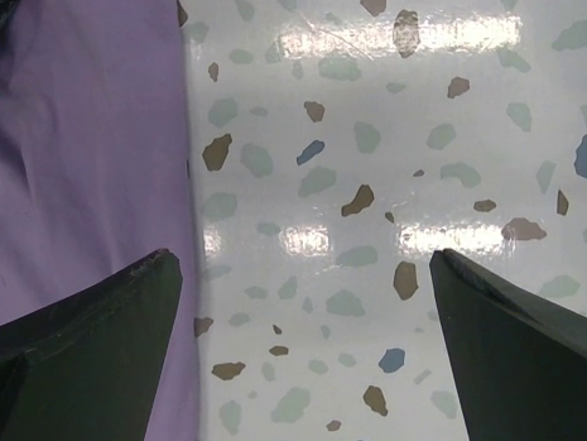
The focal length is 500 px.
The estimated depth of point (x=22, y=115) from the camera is 24.8 cm.
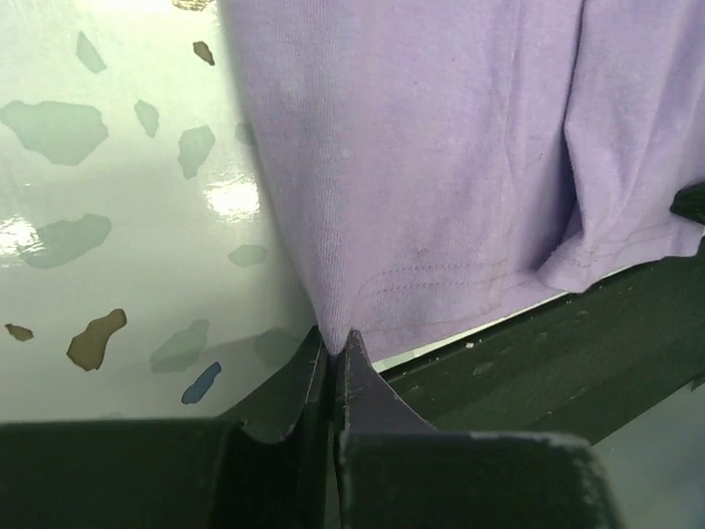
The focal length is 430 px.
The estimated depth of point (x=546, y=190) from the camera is 18.1 cm.
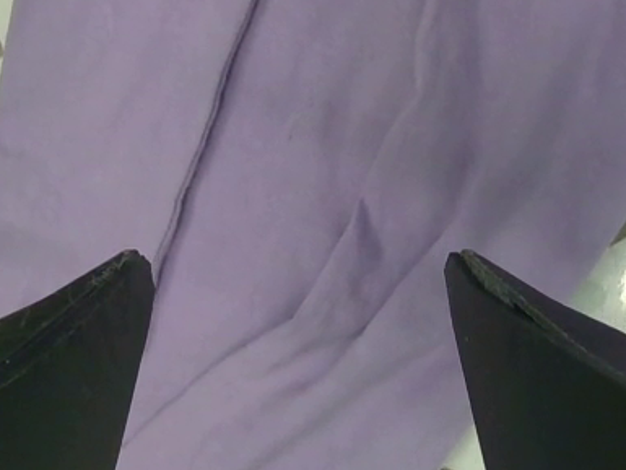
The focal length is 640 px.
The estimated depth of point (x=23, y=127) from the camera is 28.2 cm.
